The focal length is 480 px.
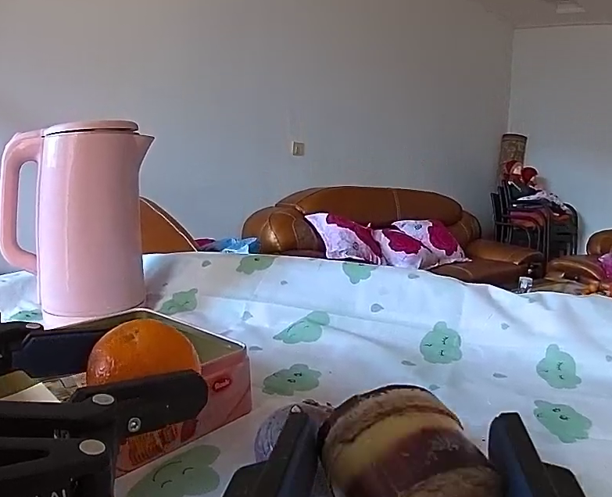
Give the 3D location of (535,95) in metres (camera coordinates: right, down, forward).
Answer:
(2.247, -1.618, 4.304)

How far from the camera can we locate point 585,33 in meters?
3.804

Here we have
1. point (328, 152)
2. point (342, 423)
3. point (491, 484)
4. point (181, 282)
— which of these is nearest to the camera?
point (491, 484)

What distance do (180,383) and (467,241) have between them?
3.731 meters

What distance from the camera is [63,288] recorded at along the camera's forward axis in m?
0.504

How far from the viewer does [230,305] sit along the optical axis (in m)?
0.561

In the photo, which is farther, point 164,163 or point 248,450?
point 164,163

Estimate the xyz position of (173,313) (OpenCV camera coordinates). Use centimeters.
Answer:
(-16.2, 7.4, 56.0)

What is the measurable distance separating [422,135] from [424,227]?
3.458 feet

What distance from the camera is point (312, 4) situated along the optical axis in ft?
10.169

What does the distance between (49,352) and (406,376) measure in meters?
0.299

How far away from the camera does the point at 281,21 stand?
9.795 feet

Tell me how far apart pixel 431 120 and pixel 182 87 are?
217.1 centimetres

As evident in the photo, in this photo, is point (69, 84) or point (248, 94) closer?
point (69, 84)

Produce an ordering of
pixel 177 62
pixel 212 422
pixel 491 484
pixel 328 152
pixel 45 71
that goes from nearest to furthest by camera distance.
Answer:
1. pixel 491 484
2. pixel 212 422
3. pixel 45 71
4. pixel 177 62
5. pixel 328 152

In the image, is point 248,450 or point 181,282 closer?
point 248,450

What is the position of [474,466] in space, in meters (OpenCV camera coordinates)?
(0.032, 0.043, 0.084)

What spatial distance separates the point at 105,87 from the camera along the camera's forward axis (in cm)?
242.1

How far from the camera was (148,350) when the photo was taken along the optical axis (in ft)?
0.550

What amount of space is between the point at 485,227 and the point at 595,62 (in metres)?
2.023

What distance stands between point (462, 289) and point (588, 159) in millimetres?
4245

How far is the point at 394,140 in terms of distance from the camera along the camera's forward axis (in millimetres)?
3695

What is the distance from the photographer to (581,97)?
3.901 m
